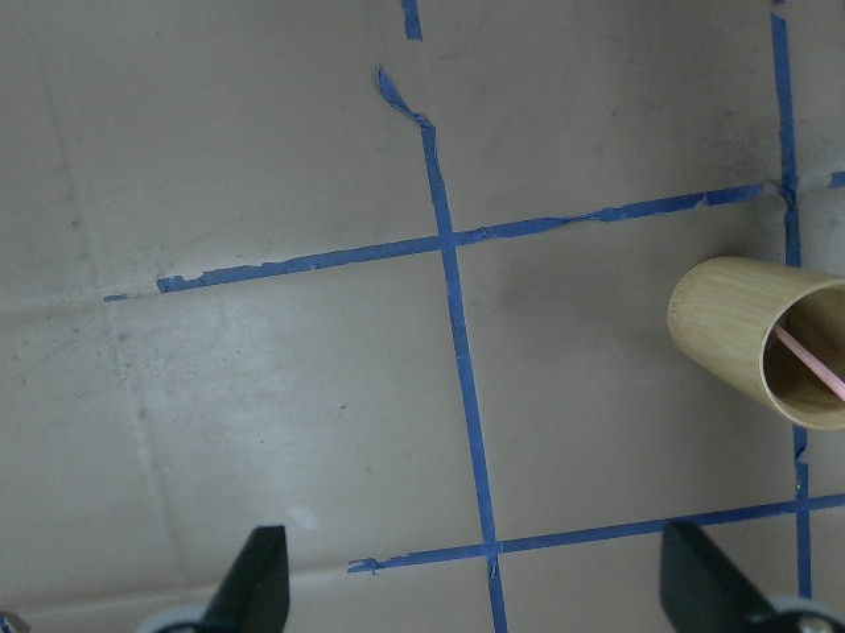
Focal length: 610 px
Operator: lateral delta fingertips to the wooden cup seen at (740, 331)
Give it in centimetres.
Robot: 15.8 centimetres to the right, approximately.
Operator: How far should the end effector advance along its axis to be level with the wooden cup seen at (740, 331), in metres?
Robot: Something like 0.174 metres.
